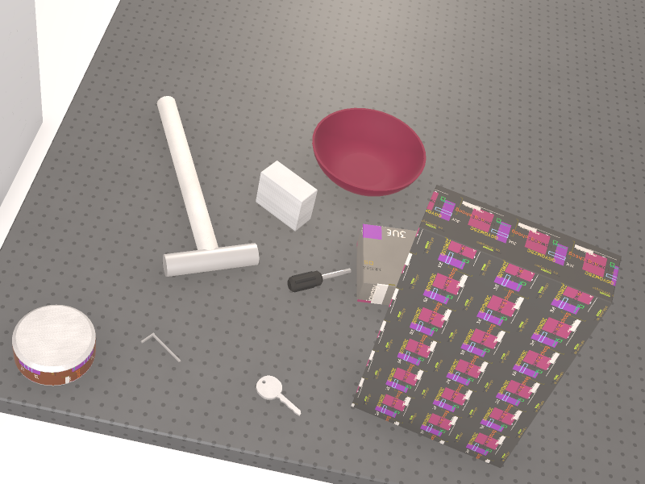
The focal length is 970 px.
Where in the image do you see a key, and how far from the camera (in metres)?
(274, 391), 1.055 metres

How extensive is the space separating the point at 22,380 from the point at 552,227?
702 millimetres

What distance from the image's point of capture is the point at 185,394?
1038 mm

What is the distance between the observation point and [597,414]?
1.11 metres

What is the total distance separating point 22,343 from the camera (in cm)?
100.3

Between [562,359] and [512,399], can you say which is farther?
[512,399]

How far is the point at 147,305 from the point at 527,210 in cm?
53.1

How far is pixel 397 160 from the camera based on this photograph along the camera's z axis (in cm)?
130.9

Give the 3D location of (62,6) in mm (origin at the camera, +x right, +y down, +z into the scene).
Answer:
(-678, -615, 2524)

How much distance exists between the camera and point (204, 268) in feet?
3.71

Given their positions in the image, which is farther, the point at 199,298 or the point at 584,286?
the point at 199,298

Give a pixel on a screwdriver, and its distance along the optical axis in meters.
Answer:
(311,279), 1.144 meters

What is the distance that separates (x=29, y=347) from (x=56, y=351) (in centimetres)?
2.7

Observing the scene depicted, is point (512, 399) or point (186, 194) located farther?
point (186, 194)

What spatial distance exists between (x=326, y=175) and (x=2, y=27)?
0.91 m

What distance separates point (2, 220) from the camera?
2.04 m

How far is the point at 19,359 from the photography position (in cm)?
99.5

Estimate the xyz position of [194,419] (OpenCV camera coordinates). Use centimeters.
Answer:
(-13.5, 18.7, 102.1)

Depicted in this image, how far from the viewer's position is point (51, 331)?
1018mm

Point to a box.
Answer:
(483, 325)
